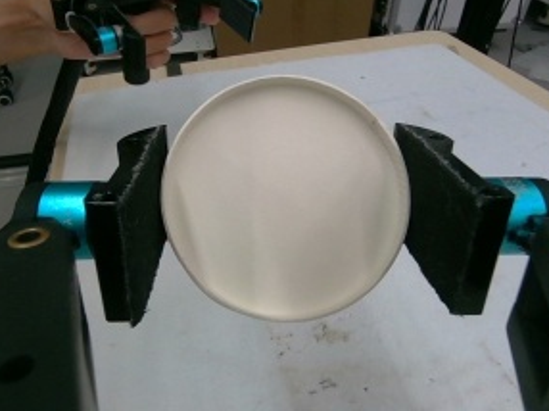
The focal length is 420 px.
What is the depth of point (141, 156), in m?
0.089
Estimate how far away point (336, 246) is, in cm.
9.1
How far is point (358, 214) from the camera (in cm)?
9.1
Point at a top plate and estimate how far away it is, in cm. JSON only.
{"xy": [285, 183], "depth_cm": 9.1}
